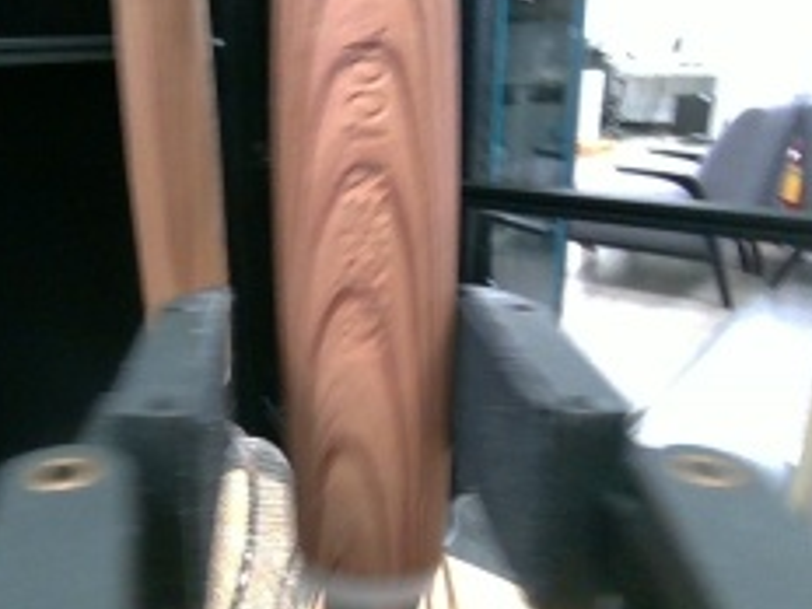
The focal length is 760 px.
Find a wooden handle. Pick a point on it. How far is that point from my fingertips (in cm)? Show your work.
Where the fingertips would meet: pixel (359, 373), depth ~ 11.2 cm
Wooden handle: pixel (365, 124), depth ~ 8.9 cm
Forward = object depth - fingertip depth = 8.9 - 11.2 = -2.3 cm
Right of the fingertips ~ -0.1 cm
Down from the fingertips ~ -3.0 cm
Straight-line distance = sqrt(forward**2 + right**2 + down**2) = sqrt((-2.3)**2 + (-0.1)**2 + (-3.0)**2) = 3.8 cm
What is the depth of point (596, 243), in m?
3.04
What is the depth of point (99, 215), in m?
1.34
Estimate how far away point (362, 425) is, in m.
0.09
